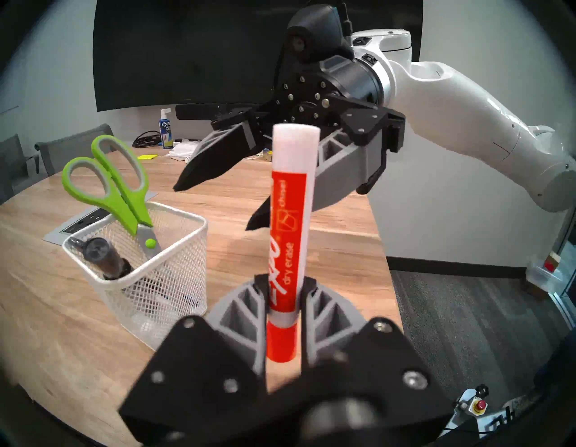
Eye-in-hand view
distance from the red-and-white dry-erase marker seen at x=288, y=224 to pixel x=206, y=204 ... 42 cm
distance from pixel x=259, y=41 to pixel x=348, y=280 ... 101 cm
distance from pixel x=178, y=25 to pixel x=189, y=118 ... 43 cm
